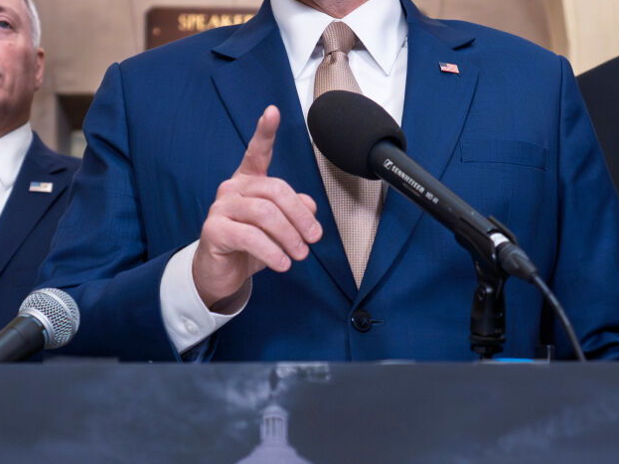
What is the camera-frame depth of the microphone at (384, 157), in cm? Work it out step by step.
Edge pixels: (307, 123), (537, 269)
True span parallel to the image plane ~ 20.8 cm
Apparent span = sqrt((537 - 307)**2 + (269 - 123)**2) = 272 px
Focal length ~ 1700 px
Depth = focal length * true span / apparent span = 1700 * 20.8 / 272 = 130.0 cm
